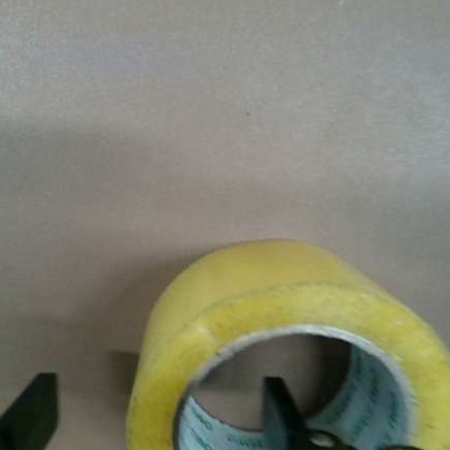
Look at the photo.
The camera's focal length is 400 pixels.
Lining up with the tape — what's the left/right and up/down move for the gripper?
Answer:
right: 1.1 in; up: 2.2 in
